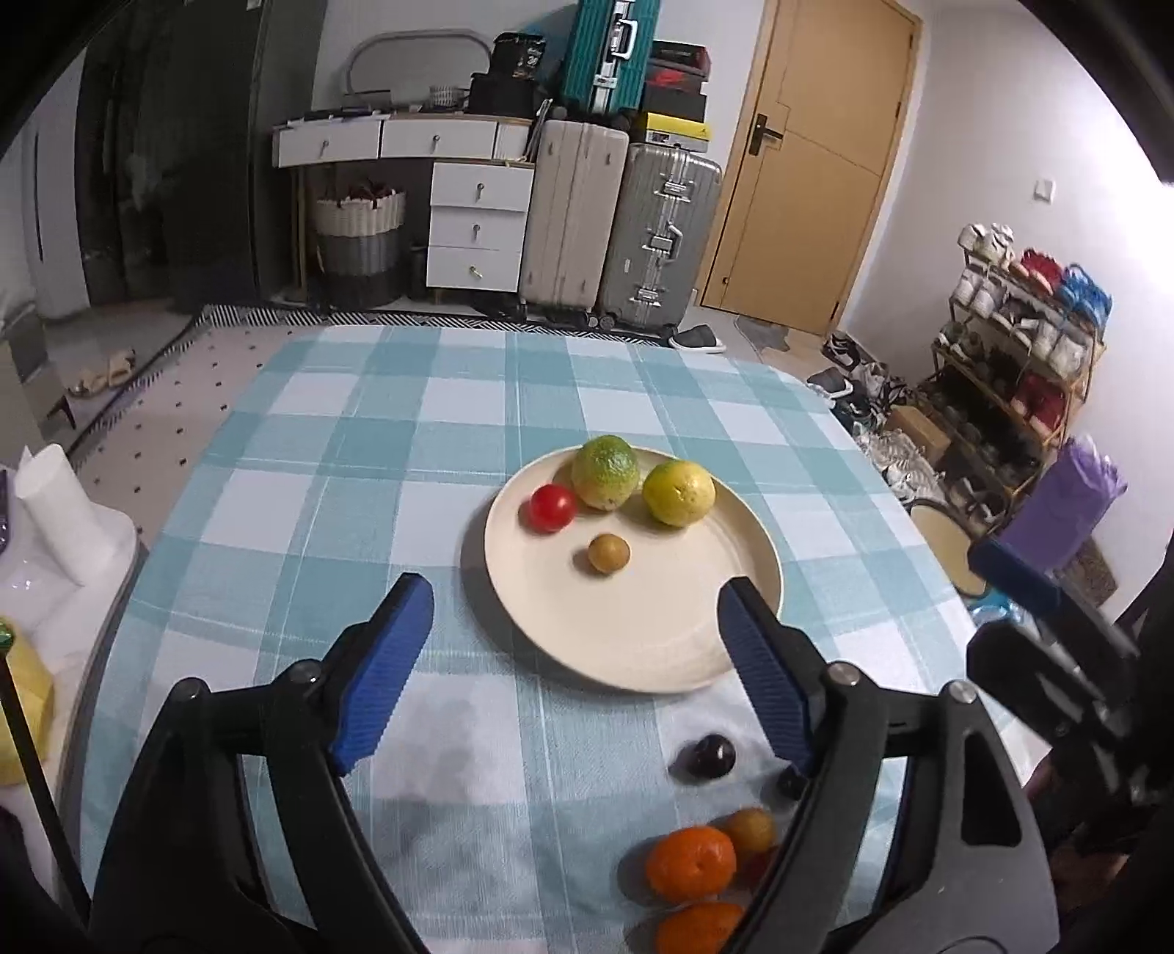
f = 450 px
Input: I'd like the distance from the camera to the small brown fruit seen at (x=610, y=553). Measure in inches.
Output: 10.7
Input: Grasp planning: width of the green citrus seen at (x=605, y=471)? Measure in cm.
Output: 5.2
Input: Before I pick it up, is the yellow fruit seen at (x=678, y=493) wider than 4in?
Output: Nope
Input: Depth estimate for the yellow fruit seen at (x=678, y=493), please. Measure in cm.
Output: 30.1
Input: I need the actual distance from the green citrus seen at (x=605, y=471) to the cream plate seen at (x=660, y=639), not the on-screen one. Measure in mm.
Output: 116
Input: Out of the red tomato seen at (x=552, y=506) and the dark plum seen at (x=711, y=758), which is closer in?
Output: dark plum
